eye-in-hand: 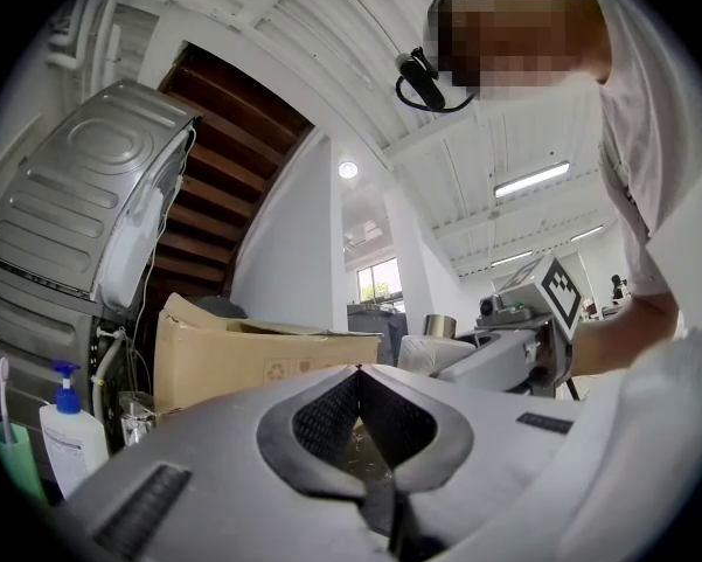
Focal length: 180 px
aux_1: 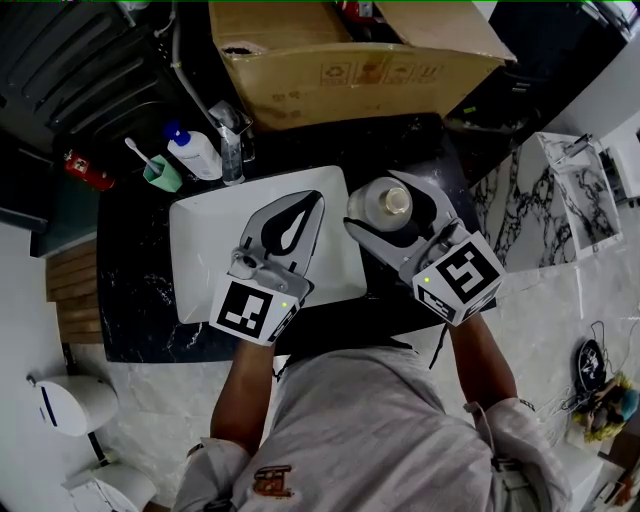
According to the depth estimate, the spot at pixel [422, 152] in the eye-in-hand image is 1.5 m from the camera.
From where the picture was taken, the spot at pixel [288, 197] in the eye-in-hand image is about 1.5 m away.
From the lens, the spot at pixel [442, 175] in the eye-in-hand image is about 1.9 m away.
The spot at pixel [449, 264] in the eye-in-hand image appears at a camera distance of 4.2 m.
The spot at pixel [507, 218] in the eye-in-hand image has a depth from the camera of 2.6 m.
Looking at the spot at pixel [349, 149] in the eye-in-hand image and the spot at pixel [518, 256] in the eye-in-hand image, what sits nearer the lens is the spot at pixel [349, 149] in the eye-in-hand image.
